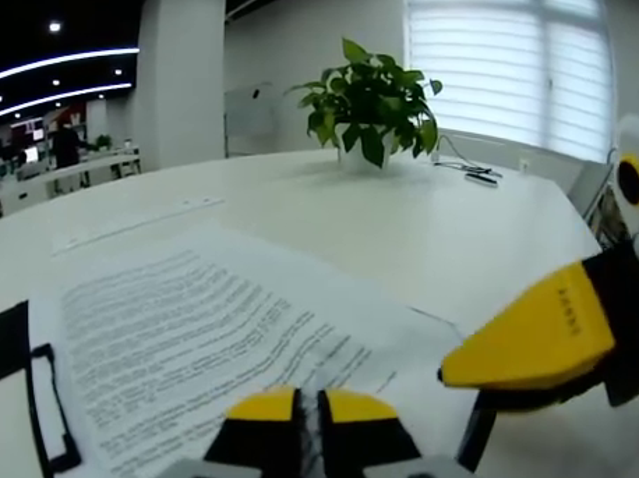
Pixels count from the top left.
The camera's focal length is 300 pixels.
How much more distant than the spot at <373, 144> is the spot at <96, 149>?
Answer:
Estimated 3.39 meters.
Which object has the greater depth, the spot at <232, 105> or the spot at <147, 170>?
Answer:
That would be the spot at <232, 105>.
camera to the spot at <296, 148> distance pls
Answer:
Approximately 3.02 meters.
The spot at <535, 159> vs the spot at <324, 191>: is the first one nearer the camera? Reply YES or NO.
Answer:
NO
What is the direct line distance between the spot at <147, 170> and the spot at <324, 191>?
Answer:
Best guess: 2.66 meters.
